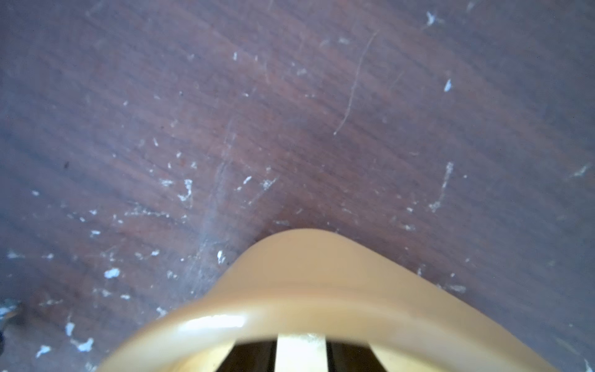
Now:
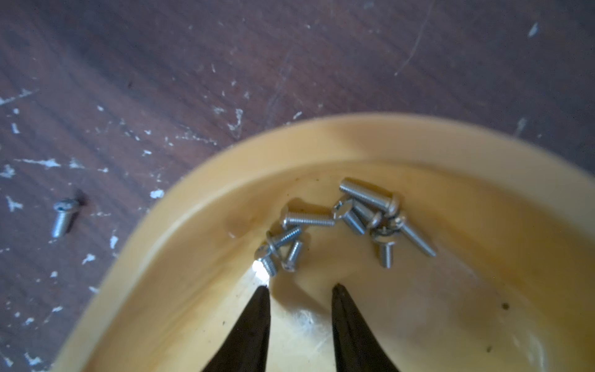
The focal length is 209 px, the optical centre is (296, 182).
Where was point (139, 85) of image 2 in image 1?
[77, 165]
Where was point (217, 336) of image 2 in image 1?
out of view
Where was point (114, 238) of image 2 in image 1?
[70, 325]
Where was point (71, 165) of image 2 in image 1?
[9, 255]
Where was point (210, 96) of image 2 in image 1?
[156, 170]
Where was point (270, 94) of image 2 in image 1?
[217, 162]
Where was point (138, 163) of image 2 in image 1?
[86, 245]
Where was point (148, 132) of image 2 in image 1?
[93, 212]
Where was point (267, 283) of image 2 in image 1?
hidden
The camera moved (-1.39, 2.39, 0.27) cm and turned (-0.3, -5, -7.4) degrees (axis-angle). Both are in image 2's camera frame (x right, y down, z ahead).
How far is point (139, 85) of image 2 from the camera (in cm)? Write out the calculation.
Same point in image 1: (77, 165)
Lens distortion: small, but non-square pixels can throw off triangulation
Depth by eye ≈ 10.1 cm
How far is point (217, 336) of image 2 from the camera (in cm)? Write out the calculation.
Same point in image 1: out of view, so can't triangulate
Depth by eye ≈ 10.3 cm
